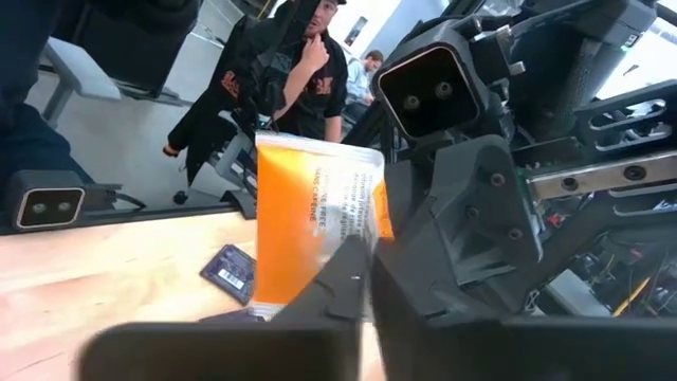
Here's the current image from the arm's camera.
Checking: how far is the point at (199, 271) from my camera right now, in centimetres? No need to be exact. About 39 centimetres
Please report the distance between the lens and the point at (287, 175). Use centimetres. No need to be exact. About 11 centimetres
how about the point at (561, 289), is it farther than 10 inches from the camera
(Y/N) Y
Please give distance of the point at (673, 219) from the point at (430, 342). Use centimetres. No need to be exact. About 14 centimetres
